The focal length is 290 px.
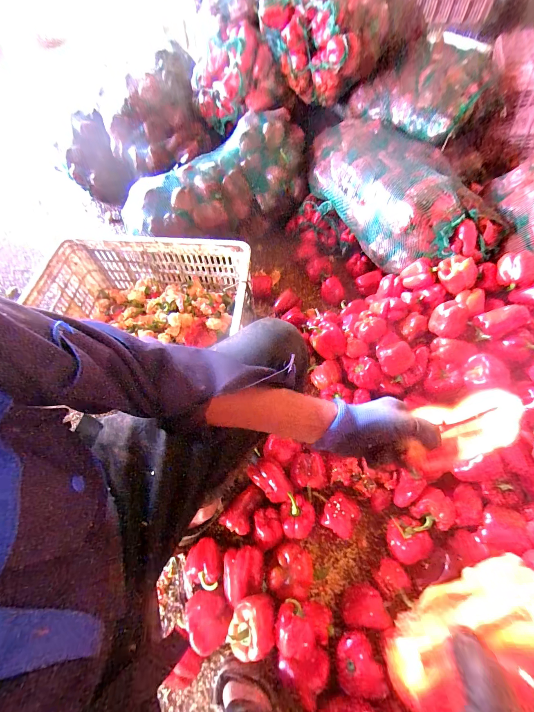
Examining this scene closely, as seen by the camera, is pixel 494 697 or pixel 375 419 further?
pixel 375 419

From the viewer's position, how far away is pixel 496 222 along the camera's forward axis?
855mm

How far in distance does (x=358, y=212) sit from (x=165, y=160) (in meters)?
1.06

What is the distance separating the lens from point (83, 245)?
800 mm

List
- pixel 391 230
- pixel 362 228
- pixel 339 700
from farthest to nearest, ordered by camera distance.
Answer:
pixel 362 228
pixel 391 230
pixel 339 700

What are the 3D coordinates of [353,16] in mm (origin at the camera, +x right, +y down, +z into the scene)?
(262, -1035, 896)

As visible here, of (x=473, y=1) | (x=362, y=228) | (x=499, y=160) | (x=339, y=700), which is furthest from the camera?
(x=473, y=1)

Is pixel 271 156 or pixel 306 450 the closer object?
pixel 306 450

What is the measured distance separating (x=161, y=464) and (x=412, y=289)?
798 millimetres

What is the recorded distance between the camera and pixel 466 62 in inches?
38.92

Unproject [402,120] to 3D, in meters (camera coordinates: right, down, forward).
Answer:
(0.478, -0.830, 1.037)

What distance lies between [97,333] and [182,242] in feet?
1.79

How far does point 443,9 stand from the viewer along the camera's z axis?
159.3cm

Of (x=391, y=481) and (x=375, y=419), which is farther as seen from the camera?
(x=391, y=481)

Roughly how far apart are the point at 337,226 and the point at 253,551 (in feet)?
3.32

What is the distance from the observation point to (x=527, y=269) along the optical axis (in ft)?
2.54

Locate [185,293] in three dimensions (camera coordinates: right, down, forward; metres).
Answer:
(-0.246, -0.188, 0.885)

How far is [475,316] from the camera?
2.439 feet

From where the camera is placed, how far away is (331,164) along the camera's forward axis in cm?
101.0

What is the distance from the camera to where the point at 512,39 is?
53.71 inches

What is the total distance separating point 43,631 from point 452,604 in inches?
11.63

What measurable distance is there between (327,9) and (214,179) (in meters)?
0.59

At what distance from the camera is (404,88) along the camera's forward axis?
1069 millimetres
